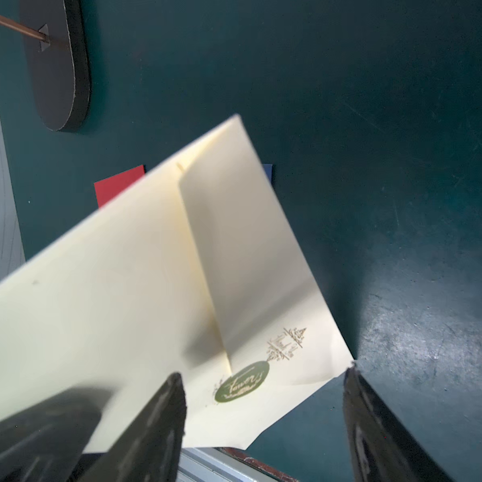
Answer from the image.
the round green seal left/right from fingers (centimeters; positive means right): -0.9
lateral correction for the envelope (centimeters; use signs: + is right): -2.5
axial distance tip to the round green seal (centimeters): 3.0
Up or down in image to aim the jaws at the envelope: up
